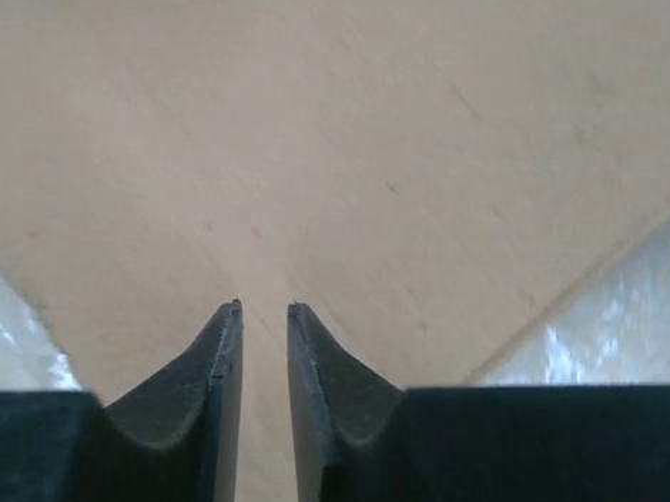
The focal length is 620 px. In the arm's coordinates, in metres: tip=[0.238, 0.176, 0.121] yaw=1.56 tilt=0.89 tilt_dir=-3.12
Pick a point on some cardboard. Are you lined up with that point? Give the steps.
Cardboard: at (277, 70)
Spot straight below the gripper: (274, 280)
Gap right in the picture ≈ 0.001 m
Gap up in the picture ≈ 0.069 m
Picture right, in the arm's axes = (cos(yaw), sin(yaw)) = (cos(1.56), sin(1.56)) = (0.011, 1.000)
Picture up, in the arm's axes = (-sin(yaw), cos(yaw)) = (-1.000, 0.011)
Move = gap right × picture right + gap up × picture up = 0.001 × (0.011, 1.000) + 0.069 × (-1.000, 0.011) = (-0.069, 0.002) m
Target = tip + move = (0.238, 0.176) + (-0.069, 0.002) = (0.169, 0.178) m
Distance to move = √((-0.069)² + 0.002²) = 0.069 m
Lined up (within 0.02 m)? 0.069 ≥ 0.02, so no
